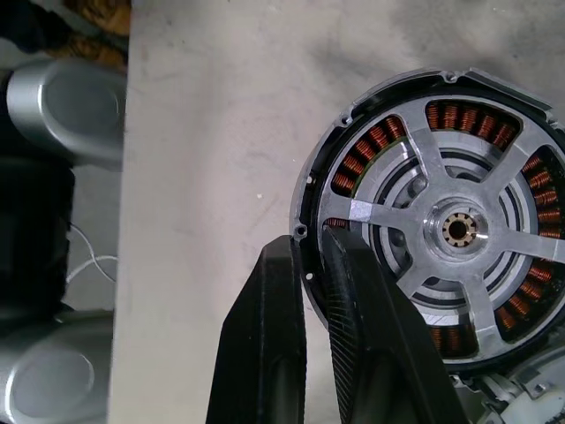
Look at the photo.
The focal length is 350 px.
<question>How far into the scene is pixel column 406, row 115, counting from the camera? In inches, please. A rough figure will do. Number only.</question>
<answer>4</answer>
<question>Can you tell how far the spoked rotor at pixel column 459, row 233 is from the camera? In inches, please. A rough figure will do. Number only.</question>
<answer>4</answer>
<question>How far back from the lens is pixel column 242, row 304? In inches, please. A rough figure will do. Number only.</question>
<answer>3</answer>
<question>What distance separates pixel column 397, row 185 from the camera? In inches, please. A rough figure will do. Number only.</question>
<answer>4</answer>
